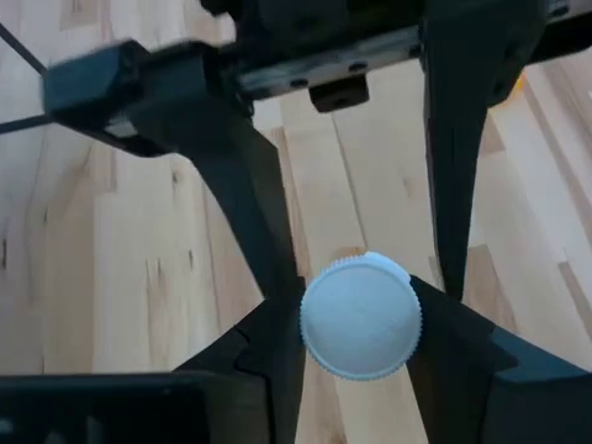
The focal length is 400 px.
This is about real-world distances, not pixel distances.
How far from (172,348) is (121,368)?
0.129 ft

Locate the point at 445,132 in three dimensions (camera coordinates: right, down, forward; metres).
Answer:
(0.041, -0.024, 0.107)

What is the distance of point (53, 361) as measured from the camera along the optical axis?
12.03 inches

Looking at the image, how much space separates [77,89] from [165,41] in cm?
33.5

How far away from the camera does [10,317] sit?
0.324 metres

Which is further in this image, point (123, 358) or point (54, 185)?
point (54, 185)

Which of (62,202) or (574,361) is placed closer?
(574,361)

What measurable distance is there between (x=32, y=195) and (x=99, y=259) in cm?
9.8

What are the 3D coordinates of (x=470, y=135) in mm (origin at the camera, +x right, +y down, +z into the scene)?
(47, -24, 106)

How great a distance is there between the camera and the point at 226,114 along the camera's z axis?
0.390 ft

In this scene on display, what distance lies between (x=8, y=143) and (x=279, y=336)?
0.432 metres

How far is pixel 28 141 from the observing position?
391 millimetres

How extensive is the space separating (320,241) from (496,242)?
0.442 ft

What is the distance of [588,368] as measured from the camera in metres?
0.255

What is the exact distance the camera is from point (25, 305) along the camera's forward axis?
0.326 metres

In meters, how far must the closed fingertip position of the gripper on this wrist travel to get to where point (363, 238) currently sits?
0.206

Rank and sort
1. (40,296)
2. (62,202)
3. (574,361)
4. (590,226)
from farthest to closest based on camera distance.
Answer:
(62,202)
(40,296)
(590,226)
(574,361)

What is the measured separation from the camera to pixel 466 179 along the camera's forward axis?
0.350ft

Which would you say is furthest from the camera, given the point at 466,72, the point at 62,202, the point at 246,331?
the point at 62,202

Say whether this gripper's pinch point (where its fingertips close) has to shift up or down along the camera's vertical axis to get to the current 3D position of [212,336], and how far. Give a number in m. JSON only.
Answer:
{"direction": "down", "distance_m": 0.064}

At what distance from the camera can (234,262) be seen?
318 mm

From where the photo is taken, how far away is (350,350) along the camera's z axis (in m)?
0.084

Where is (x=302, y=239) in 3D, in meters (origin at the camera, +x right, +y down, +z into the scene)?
(0.006, 0.014, 0.318)

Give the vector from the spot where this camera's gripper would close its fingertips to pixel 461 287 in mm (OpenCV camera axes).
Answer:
(31, -2, 0)

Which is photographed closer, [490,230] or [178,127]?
[178,127]

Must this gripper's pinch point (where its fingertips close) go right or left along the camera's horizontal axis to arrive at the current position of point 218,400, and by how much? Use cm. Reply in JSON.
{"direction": "left", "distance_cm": 2.3}

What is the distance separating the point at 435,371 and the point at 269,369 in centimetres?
3.6
